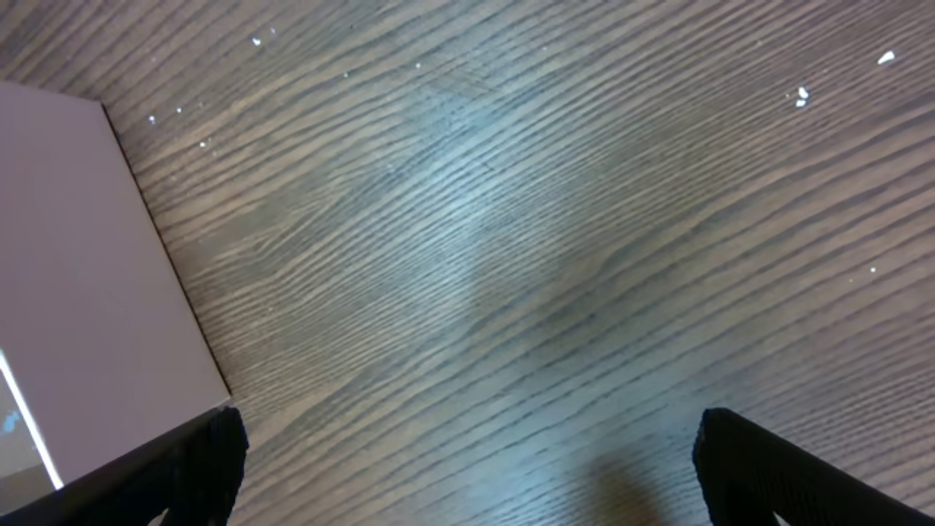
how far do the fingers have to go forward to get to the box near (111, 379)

About 3.8 inches

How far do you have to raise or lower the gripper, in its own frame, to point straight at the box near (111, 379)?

Down 2.6 inches

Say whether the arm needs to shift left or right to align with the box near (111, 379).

Left

